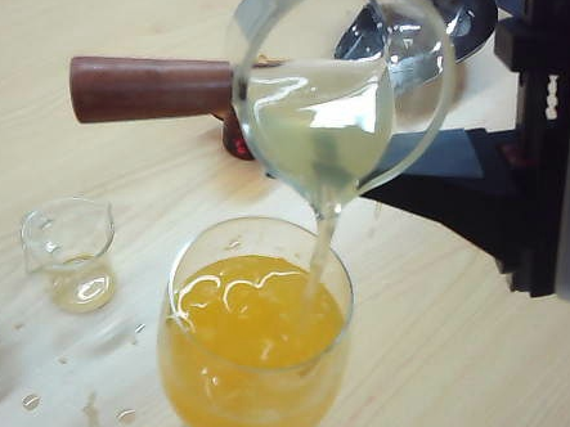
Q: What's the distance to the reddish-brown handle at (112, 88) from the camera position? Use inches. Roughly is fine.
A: About 6 inches.
